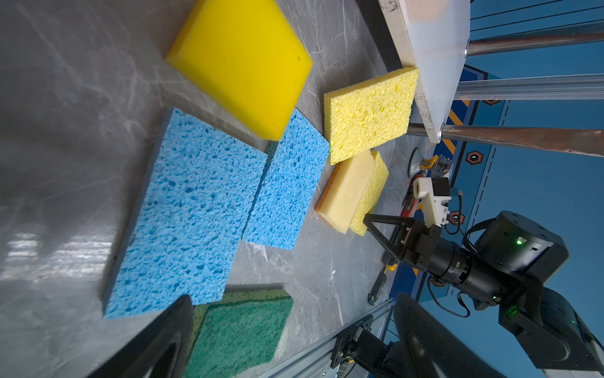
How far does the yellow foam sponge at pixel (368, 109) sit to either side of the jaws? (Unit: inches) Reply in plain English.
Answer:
Measured sideways from the fingers, the position of the yellow foam sponge at pixel (368, 109) is 3.4 in right.
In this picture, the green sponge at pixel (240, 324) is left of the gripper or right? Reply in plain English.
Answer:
To grasp the green sponge at pixel (240, 324), the jaws have to slide left.
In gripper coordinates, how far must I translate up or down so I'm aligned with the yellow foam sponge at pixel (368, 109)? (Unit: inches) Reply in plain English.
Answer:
The up/down offset of the yellow foam sponge at pixel (368, 109) from the tool axis, in the gripper's own frame, is 2.1 in up.
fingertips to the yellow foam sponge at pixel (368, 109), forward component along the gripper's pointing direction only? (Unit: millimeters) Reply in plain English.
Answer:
The gripper's remaining advance to be level with the yellow foam sponge at pixel (368, 109) is 184 mm.
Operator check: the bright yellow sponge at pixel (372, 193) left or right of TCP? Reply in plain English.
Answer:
From the hand's current position, the bright yellow sponge at pixel (372, 193) is to the right.
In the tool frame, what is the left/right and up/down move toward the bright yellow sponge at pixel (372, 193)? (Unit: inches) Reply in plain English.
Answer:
To center the bright yellow sponge at pixel (372, 193) on the tool axis, the gripper moves 5.4 in right and 3.3 in down.
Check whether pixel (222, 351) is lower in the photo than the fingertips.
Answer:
Yes.
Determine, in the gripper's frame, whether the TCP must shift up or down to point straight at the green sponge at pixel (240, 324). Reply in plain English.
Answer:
To aim directly at the green sponge at pixel (240, 324), the end effector must shift, in its own frame, down.
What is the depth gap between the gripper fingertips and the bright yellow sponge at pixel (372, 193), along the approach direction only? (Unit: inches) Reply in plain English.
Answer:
The forward offset of the bright yellow sponge at pixel (372, 193) from the gripper's fingertips along the approach axis is 9.9 in.
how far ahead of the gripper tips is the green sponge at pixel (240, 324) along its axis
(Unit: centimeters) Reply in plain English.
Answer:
For the fingertips to be even with the green sponge at pixel (240, 324), the arm must advance 6.0 cm.
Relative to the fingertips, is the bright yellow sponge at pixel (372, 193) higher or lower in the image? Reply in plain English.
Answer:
The bright yellow sponge at pixel (372, 193) is higher in the image.
